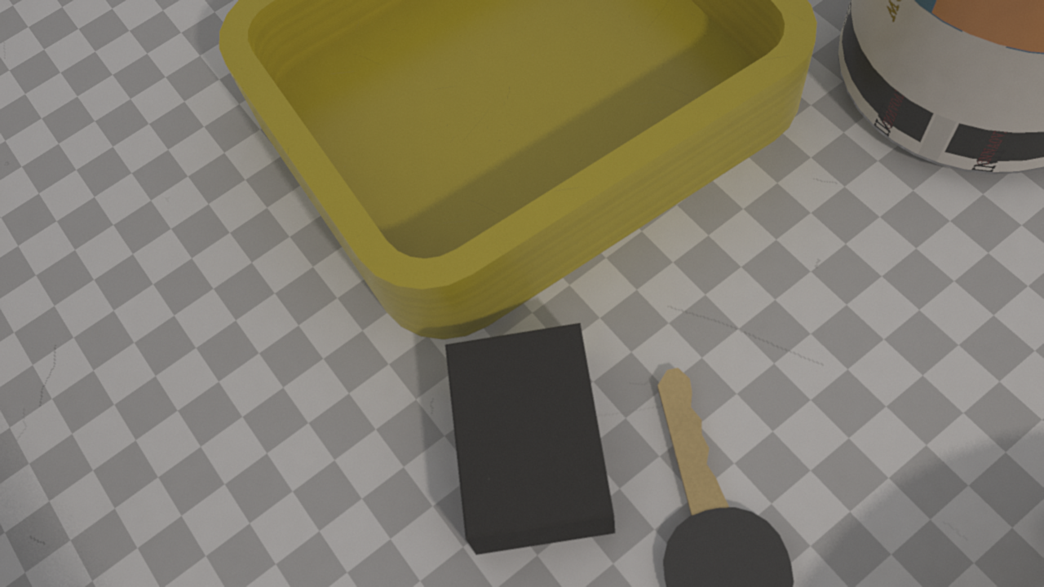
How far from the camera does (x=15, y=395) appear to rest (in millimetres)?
229

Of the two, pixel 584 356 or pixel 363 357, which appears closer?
pixel 584 356

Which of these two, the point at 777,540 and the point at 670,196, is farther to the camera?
the point at 670,196

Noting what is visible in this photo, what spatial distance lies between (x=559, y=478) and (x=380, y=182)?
91 mm

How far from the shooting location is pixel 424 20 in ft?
0.866

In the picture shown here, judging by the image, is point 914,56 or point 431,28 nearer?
point 914,56

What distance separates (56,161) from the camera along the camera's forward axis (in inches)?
10.19

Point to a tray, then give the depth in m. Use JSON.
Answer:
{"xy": [508, 128], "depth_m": 0.246}

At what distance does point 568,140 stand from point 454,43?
1.74 inches

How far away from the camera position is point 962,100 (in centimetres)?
20.8

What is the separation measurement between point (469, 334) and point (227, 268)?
6.3cm

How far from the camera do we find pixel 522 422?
19.8cm

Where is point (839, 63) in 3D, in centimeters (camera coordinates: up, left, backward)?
(5.7, -7.8, -24.3)

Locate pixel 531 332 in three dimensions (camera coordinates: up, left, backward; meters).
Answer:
(-0.008, -0.002, -0.206)

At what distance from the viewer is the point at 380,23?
0.870ft

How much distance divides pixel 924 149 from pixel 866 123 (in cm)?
1.8

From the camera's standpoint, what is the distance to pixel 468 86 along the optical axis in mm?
253

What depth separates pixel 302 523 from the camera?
0.686 ft
